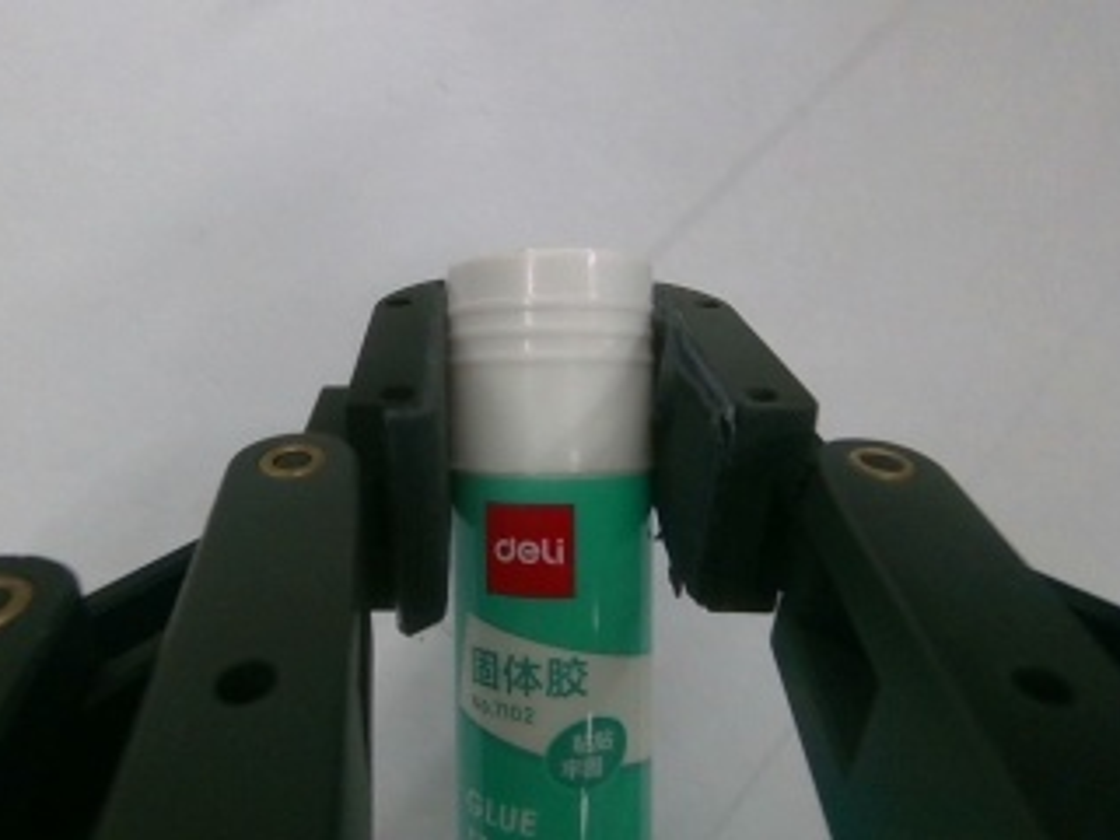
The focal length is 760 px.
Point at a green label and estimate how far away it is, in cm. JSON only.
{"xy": [551, 533], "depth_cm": 8.8}
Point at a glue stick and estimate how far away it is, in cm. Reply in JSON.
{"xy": [547, 306], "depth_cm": 9.2}
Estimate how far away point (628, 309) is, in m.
0.095
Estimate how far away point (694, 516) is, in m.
0.085
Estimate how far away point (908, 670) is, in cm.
5.8
